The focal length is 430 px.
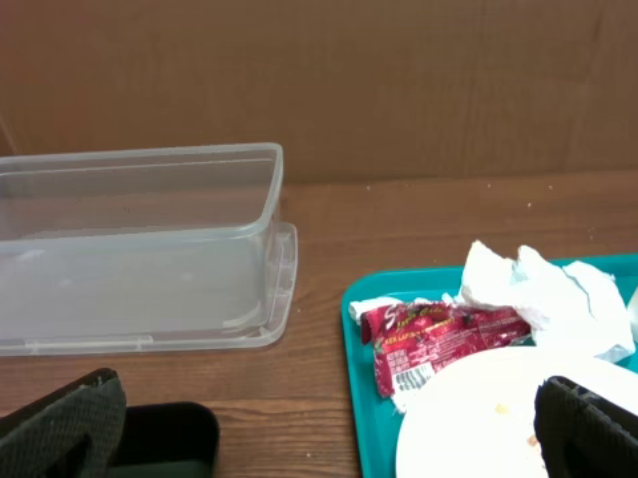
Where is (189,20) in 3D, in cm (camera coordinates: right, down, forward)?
(-15.6, -26.4, 52.5)

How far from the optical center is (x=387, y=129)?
1.914 ft

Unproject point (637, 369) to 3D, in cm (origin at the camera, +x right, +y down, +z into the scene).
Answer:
(22.4, 9.2, 29.2)

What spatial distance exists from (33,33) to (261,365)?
512 millimetres

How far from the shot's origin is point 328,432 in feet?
0.894

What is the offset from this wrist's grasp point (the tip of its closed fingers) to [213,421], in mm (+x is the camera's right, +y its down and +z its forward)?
(-61, 67, 145)

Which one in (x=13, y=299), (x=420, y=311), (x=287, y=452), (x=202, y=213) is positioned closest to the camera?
(x=287, y=452)

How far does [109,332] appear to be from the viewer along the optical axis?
353mm

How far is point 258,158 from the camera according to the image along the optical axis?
0.431 m

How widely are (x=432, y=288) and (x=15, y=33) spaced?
58.3 cm

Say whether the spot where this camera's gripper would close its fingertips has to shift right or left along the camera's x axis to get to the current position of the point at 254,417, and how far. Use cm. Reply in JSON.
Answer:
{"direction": "left", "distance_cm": 4.5}

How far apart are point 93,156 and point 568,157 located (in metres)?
0.599

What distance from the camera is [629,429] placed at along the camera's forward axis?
67 mm

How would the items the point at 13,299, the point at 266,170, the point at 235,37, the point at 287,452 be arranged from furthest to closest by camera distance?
the point at 235,37
the point at 266,170
the point at 13,299
the point at 287,452

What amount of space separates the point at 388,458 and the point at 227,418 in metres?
0.108

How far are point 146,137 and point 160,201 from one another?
0.187 m

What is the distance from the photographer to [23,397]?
31.4cm

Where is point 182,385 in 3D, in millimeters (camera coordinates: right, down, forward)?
(-98, 106, 314)

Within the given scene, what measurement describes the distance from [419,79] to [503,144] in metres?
0.151

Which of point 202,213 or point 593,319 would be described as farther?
point 202,213

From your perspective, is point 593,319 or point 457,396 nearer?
point 457,396

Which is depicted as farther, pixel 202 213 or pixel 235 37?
pixel 235 37

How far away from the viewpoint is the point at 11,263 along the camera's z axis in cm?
31.3

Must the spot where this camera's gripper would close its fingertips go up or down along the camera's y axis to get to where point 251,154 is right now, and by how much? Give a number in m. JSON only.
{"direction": "up", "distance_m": 0.117}

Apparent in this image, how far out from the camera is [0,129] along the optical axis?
60.7cm

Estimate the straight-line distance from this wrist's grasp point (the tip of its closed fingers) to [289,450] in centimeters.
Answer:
19.5

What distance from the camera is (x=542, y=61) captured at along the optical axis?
0.531 meters
